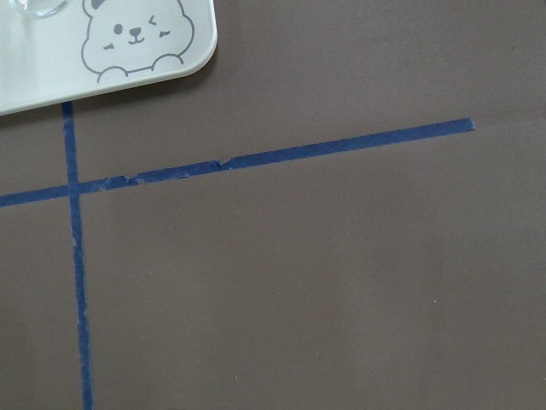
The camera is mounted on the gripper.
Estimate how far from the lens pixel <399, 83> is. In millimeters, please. The camera is 305 mm from pixel <399, 83>.
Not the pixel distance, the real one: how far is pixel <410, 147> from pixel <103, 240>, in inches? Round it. It comes to 10 in.
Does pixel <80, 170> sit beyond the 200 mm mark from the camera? yep
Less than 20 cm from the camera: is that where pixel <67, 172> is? nope
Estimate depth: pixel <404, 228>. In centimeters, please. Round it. That's 29 cm.
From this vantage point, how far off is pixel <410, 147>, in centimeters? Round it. Approximately 30 cm.
